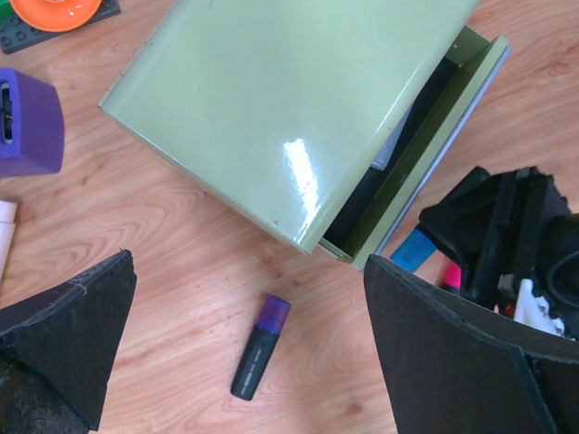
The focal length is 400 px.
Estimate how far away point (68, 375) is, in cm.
9.5
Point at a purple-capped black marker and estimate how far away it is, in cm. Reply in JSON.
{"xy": [265, 333], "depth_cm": 39.5}
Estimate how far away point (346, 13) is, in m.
0.233
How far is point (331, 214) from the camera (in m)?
0.243
